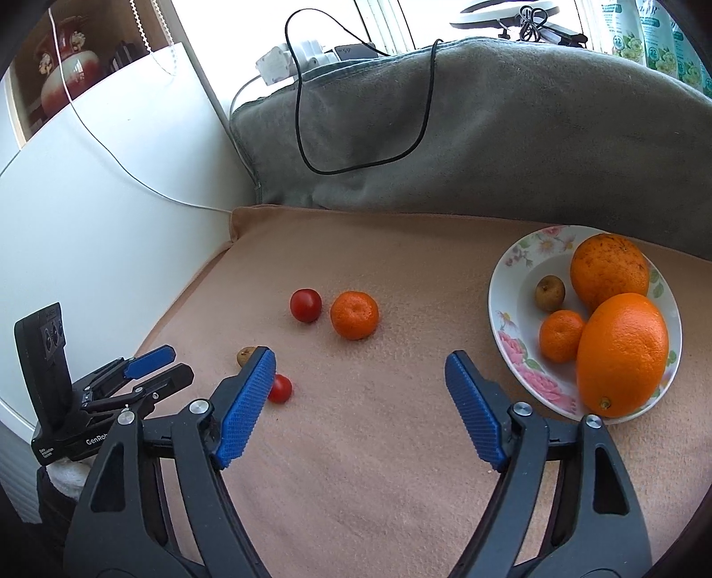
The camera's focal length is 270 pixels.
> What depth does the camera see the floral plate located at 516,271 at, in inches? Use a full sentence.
Measured from the camera, the floral plate located at 516,271 is 7.8 inches away.
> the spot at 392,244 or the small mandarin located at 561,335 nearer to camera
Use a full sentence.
Between the spot at 392,244 and the small mandarin located at 561,335, the one closer to the camera is the small mandarin located at 561,335.
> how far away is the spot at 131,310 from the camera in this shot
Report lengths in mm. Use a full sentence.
The camera sees the spot at 131,310 at a depth of 310 millimeters.
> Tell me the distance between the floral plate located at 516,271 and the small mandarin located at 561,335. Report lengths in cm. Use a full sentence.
The direct distance between the floral plate located at 516,271 and the small mandarin located at 561,335 works out to 7.3 centimeters.
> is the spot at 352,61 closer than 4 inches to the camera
No.
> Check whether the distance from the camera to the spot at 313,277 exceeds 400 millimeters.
No.
